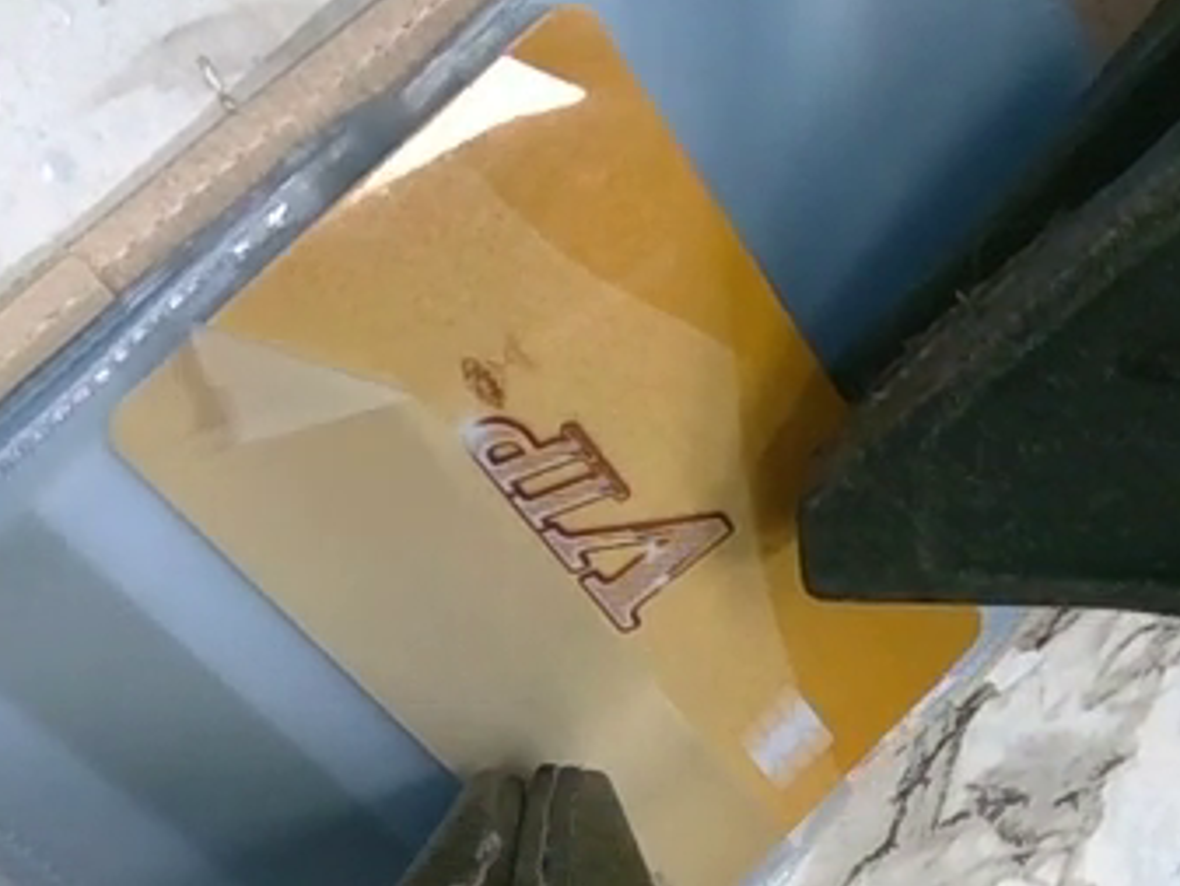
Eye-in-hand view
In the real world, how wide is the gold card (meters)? approximately 0.055 meters
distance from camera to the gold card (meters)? approximately 0.140 meters
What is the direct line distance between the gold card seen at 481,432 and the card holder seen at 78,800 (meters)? approximately 0.050 meters
